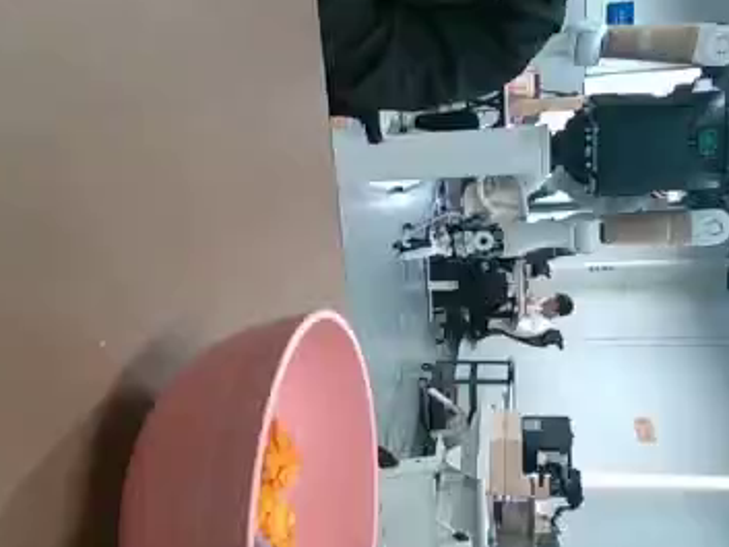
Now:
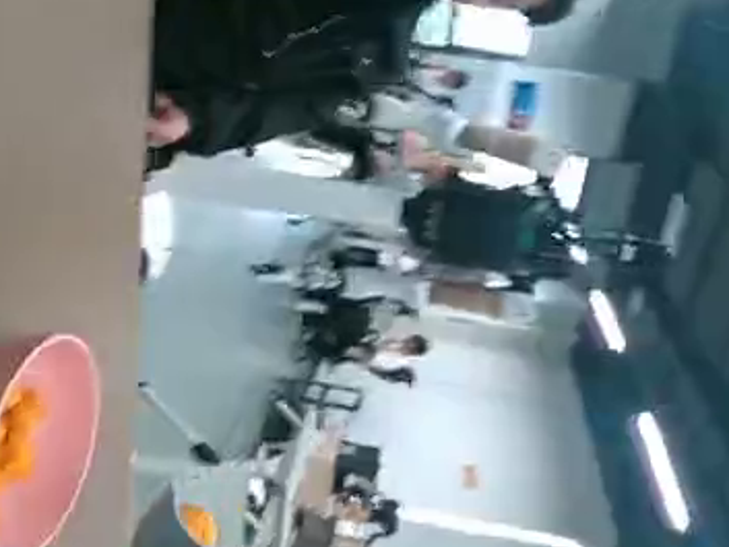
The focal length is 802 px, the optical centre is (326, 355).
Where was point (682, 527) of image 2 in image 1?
out of view
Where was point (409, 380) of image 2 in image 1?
[559, 341]
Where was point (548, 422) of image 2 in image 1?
[719, 357]
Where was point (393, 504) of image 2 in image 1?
[574, 474]
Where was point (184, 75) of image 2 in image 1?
hidden
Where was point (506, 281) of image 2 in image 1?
[685, 200]
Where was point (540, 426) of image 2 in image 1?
[711, 363]
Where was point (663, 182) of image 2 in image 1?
out of view
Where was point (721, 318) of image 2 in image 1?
out of view
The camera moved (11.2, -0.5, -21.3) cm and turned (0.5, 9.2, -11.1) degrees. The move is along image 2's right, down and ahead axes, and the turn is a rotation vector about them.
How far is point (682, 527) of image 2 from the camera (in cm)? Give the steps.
Match in image 1: out of view, so can't triangulate
Depth by eye ≈ 477.0 cm
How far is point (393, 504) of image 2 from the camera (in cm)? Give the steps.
Match in image 1: (574, 474)
Lens distortion: small
With the camera's turn undone = (574, 474) rotated by (-0.5, -9.2, 11.1) degrees = (413, 509)
Parallax in x = 413 - 393 = 20 px
Pixels from centre = 413 - 326 = 87 px
Depth = (focal length · move right - pixels from centre · move ahead) / parallax = (802 · 11.2 - 87 · (-21.3)) / 20 = (8982.4 - (-1853.1)) / 20 = 10835.5 / 20 = 541.8 cm
